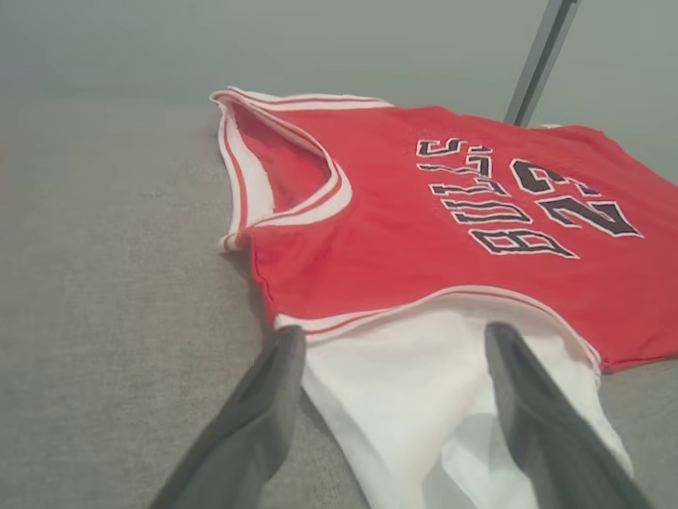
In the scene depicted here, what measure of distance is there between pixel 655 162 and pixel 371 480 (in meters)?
0.53

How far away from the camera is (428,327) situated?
19.6 centimetres

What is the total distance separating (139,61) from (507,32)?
55.4 cm

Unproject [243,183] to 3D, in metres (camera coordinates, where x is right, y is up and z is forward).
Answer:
(-0.055, 0.041, 0.286)

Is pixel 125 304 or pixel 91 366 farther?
pixel 125 304

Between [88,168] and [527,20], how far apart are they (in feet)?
2.40

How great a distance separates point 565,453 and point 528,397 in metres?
0.01

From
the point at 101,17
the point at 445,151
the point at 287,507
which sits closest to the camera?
the point at 287,507

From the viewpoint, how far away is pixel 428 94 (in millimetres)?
787

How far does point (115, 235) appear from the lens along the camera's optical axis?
0.777ft

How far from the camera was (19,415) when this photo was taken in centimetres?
16.0

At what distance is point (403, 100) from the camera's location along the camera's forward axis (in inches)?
30.67

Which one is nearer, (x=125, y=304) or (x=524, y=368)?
(x=524, y=368)

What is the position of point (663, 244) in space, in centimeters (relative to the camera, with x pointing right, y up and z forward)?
(24.0, 0.9, 31.2)

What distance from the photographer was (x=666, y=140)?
100.0cm

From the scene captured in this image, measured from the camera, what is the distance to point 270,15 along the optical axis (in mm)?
664

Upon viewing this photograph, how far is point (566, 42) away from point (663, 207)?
1.826 ft

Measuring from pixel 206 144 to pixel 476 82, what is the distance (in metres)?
0.61

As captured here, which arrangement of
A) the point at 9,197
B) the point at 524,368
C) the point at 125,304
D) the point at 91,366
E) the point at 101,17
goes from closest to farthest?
the point at 524,368
the point at 91,366
the point at 125,304
the point at 9,197
the point at 101,17

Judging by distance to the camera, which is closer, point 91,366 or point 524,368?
point 524,368

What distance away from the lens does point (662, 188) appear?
408 millimetres

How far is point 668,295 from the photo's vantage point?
0.26 metres

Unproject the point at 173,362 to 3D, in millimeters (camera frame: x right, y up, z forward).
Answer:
(-63, -42, 183)
